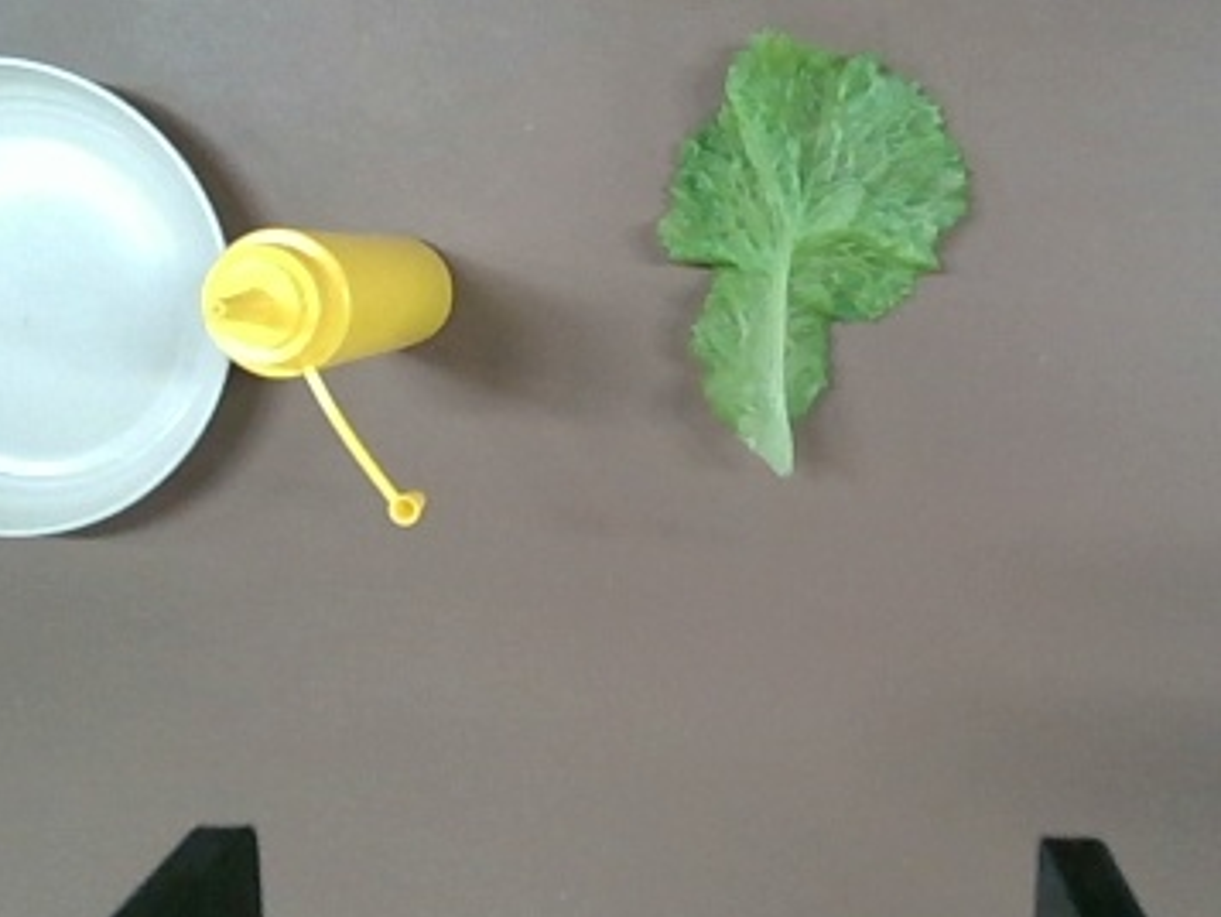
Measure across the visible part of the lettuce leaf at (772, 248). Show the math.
Physical span ≈ 14.4 cm
Edge pixels: (694, 359), (898, 72)
Apparent span = √((898 − 694)² + (359 − 72)²) = 352 px
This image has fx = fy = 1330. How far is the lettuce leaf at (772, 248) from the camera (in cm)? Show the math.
Distance from the camera = focal length × physical span / apparent span = 1330 × 14.4 / 352 = 54.4 cm
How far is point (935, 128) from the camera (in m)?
0.544
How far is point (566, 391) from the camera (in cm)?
56.5
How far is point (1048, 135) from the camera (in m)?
0.546
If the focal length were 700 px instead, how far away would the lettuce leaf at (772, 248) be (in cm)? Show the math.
Distance from the camera = focal length × physical span / apparent span = 700 × 14.4 / 352 = 28.6 cm
